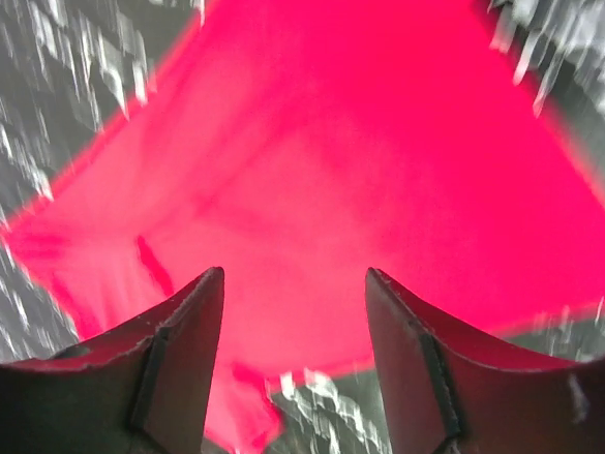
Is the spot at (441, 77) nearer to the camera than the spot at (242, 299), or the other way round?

The spot at (441, 77).

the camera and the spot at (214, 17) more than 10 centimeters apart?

Yes.

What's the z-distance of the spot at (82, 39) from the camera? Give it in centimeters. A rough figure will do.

About 36 centimeters.

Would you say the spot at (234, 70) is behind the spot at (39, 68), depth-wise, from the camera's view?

No.

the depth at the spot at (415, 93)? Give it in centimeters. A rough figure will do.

About 27 centimeters.

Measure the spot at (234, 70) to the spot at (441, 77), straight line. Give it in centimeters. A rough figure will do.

About 15 centimeters.

